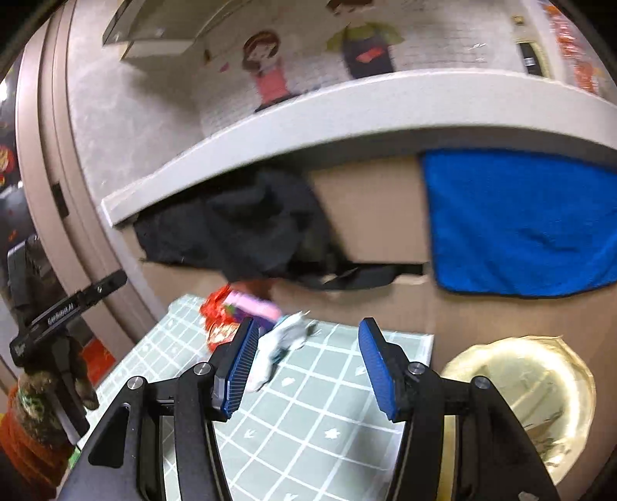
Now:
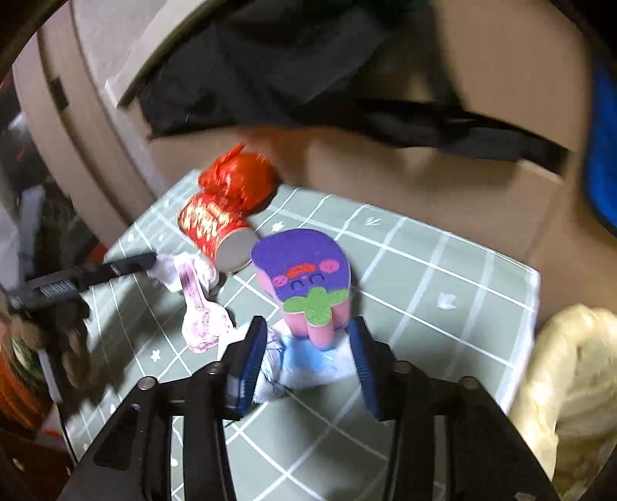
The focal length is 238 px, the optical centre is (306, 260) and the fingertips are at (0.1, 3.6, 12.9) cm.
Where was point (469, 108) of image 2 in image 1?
[355, 260]
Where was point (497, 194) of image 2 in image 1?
[387, 301]
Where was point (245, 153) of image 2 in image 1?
[231, 291]
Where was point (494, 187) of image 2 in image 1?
[384, 298]
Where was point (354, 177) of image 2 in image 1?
[302, 305]
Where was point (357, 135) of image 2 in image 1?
[297, 283]
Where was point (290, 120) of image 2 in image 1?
[258, 273]
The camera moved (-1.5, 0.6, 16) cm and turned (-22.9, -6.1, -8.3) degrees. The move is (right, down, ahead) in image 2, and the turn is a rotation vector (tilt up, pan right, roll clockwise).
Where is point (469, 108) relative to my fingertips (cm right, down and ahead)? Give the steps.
In image 1: (355, 260)
Lens distortion: too large to triangulate
Depth ≈ 11.6 cm
Right of the camera ≈ 12.0 cm
Down from the camera ≈ -11.2 cm
Offset = (right, down, depth) − fingertips = (12.0, -11.2, 11.6) − (0.1, 3.6, 12.9) = (11.9, -14.8, -1.3) cm
Would the fingertips close on that exact spot? no
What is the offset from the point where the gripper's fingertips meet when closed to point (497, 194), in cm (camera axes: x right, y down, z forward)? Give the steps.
In image 1: (387, 301)
Lens distortion: too large to triangulate
Depth ≈ 14.7 cm
Right of the camera ≈ 16.2 cm
Down from the camera ≈ -5.6 cm
Offset = (right, down, depth) − fingertips = (16.2, -5.6, 14.7) − (0.1, 3.6, 12.9) = (16.1, -9.2, 1.8) cm
Would the fingertips close on that exact spot? no
